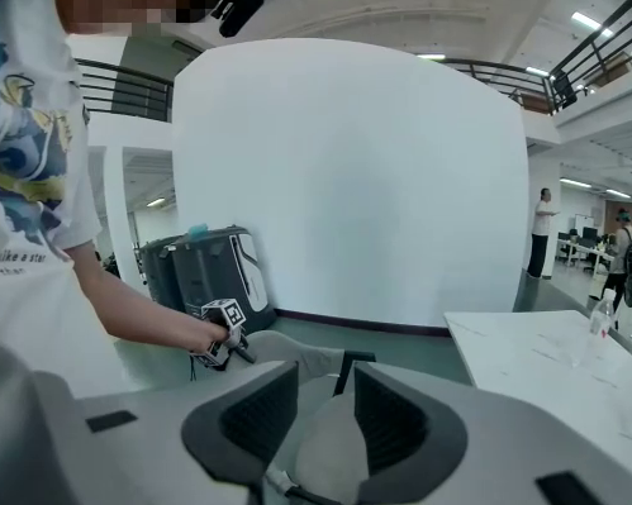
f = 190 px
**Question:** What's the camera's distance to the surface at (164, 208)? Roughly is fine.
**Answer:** Its depth is about 6.1 meters.

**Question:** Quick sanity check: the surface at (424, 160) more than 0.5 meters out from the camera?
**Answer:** yes

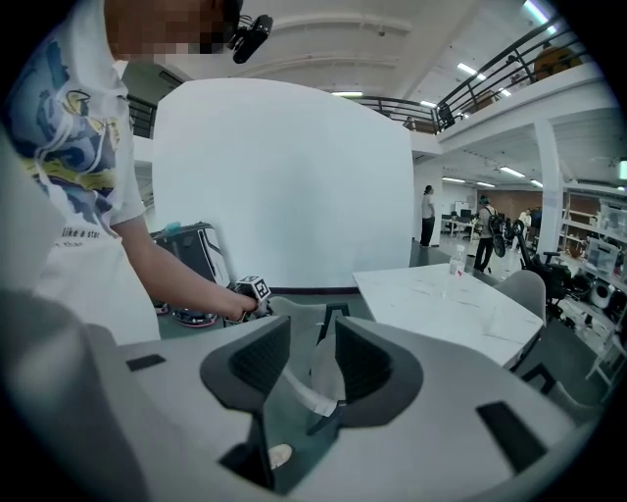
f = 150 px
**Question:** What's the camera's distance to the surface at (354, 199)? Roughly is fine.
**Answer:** Its depth is about 1.6 meters.

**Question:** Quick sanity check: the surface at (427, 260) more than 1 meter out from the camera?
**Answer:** yes

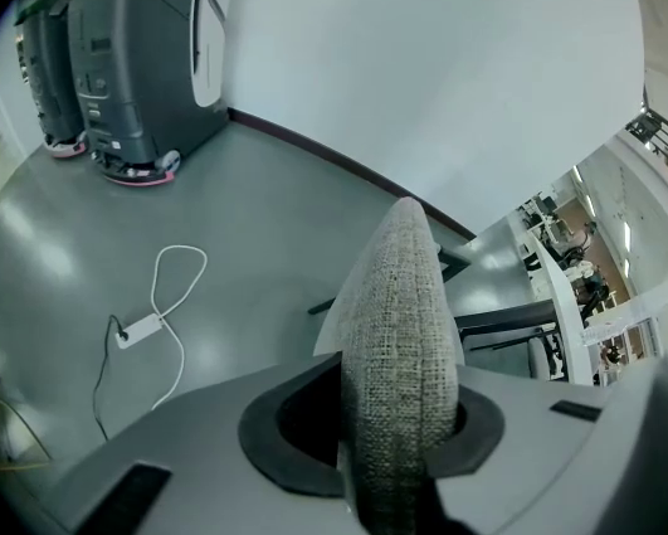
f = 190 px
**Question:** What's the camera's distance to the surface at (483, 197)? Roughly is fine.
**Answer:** Its depth is about 1.2 meters.

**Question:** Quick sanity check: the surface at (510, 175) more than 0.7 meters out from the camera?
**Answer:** yes

